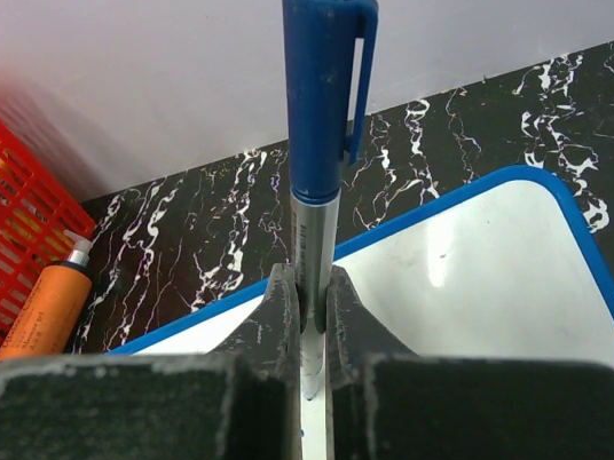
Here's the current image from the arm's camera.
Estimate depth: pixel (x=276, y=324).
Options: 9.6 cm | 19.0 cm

9.6 cm

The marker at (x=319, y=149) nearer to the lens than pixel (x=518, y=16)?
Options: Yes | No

Yes

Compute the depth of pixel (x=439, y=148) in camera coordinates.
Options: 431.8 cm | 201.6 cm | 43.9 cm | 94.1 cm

43.9 cm

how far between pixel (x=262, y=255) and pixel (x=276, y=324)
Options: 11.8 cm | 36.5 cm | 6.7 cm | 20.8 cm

36.5 cm

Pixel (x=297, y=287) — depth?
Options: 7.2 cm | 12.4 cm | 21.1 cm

12.4 cm

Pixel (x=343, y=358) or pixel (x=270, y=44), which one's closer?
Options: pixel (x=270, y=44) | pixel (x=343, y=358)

pixel (x=343, y=358)

